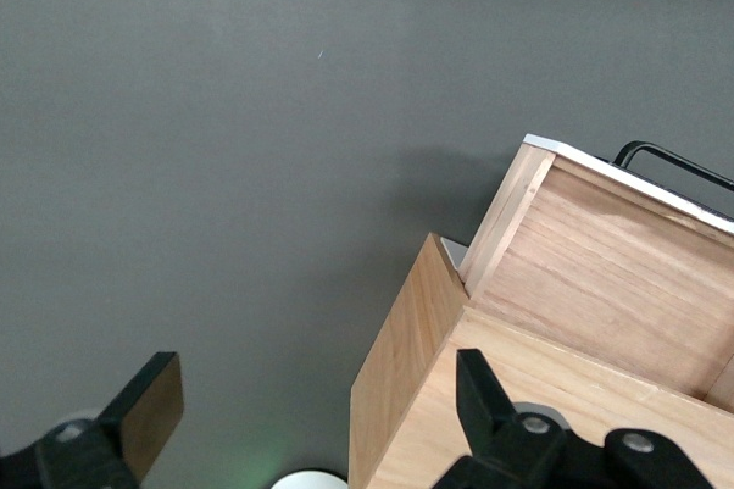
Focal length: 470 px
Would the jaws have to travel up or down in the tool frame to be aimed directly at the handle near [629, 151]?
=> Up
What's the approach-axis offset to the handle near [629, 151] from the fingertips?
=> 277 mm
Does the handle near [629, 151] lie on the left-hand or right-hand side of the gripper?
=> Right
